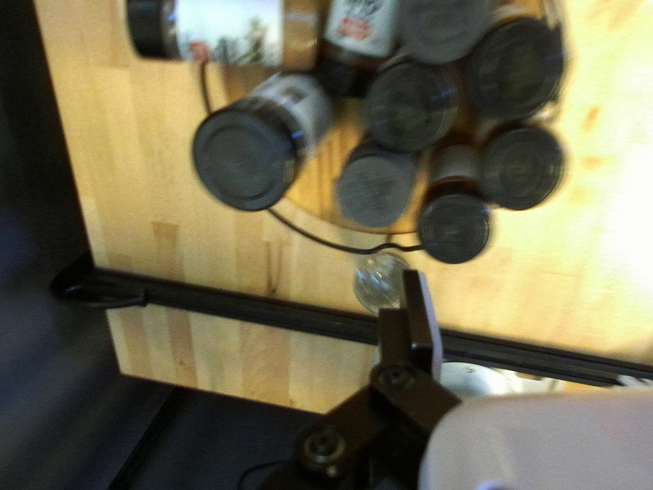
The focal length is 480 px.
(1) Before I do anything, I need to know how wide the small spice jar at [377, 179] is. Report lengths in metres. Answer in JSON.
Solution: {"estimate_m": 0.038}
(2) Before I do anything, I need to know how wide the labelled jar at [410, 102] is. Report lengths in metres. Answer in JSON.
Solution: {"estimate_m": 0.045}
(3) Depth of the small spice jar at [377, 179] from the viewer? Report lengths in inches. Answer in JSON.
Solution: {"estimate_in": 9.9}
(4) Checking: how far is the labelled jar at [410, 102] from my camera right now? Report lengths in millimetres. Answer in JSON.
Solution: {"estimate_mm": 230}
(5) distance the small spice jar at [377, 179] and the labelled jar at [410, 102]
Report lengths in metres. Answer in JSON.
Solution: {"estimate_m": 0.043}
